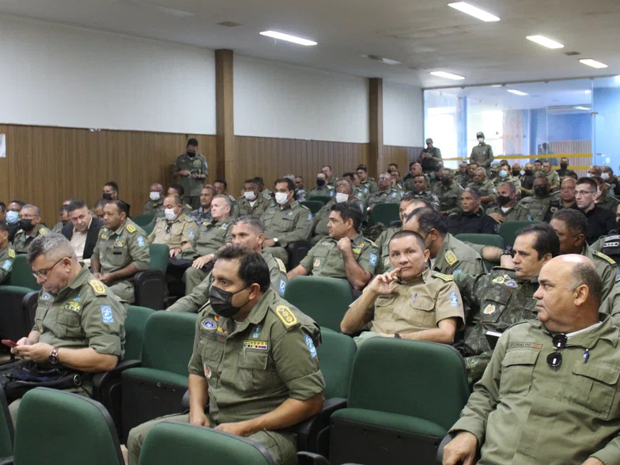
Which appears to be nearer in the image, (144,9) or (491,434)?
(491,434)

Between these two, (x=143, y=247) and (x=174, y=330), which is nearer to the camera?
(x=174, y=330)

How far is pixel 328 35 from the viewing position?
37.0 feet

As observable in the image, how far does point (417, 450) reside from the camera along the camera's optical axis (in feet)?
8.35

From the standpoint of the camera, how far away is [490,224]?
22.1 feet

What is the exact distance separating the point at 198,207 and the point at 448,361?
31.0 feet

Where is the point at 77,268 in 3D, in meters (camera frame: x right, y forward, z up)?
(-1.13, 3.39, -0.17)

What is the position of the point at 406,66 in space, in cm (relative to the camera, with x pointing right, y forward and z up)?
(201, 1471, 347)

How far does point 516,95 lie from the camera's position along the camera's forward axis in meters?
17.8

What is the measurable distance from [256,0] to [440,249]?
5884 millimetres

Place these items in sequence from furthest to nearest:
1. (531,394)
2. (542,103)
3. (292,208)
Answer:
(542,103)
(292,208)
(531,394)

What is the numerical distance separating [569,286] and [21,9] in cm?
886

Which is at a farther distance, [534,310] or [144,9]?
[144,9]

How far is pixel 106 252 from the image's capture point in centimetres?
577

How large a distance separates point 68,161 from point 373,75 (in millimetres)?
8078

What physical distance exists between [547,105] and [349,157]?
5528 millimetres

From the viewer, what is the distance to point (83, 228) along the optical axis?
6.67 m

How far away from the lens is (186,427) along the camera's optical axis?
6.09ft

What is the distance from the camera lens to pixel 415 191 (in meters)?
11.0

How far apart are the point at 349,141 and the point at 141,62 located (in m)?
6.16

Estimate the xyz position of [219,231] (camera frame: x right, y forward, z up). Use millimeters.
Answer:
(-877, 6793, 12)

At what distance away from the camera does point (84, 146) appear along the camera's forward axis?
10.6 meters

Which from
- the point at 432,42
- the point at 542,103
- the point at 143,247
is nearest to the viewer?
the point at 143,247
